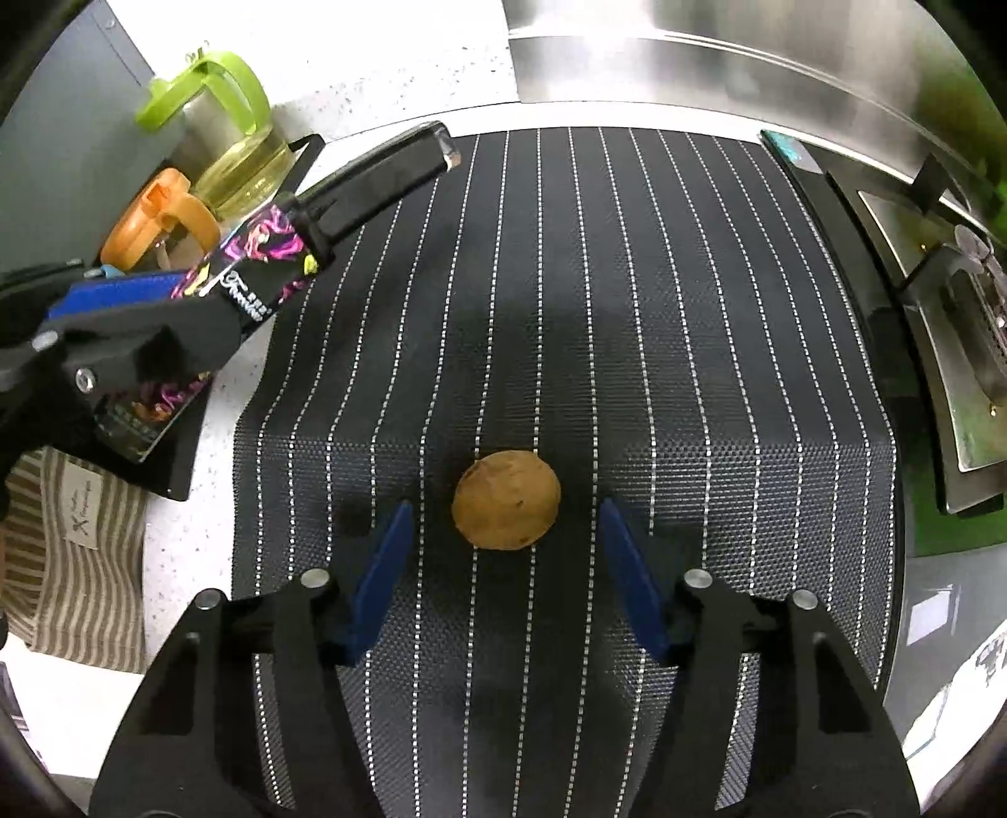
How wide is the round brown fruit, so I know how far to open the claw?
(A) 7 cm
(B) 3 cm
B
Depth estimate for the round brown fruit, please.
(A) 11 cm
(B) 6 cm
A
